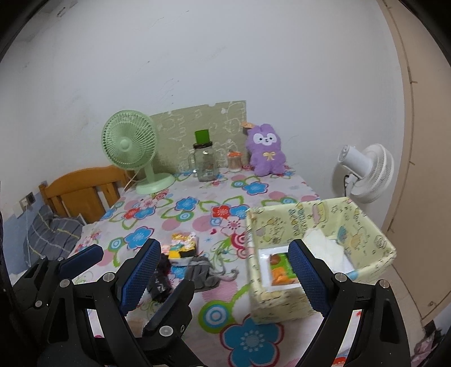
<question>Sweeping a sheet leftward across the whole view, which ends up covered last: the white fan near x=366, y=172 or the grey sock near x=204, y=274?
[A] the grey sock [B] the white fan</question>
<answer>A</answer>
<question>If a cursor moved straight across the picture from left to right, would it pass the grey sock near x=204, y=274 before the green-orange packet near x=282, y=268?
[A] no [B] yes</question>
<answer>B</answer>
<question>Does the green-orange packet near x=282, y=268 fall short of being as close to the camera as the purple plush?
[A] no [B] yes</question>
<answer>A</answer>
<question>If you traced a finger across the picture starting from its right side, would it hit the purple plush after the green fan near x=130, y=147?
[A] no [B] yes</question>
<answer>A</answer>
<question>If you extend the line from the purple plush through the white fan near x=366, y=172 beyond the white fan near x=366, y=172, does it keep heading right or left horizontally?
[A] left [B] right</question>
<answer>B</answer>
<question>If the camera moved only as far as the white fan near x=366, y=172 is away, would it still fall short of the grey sock near x=204, y=274?
[A] yes [B] no</question>
<answer>B</answer>
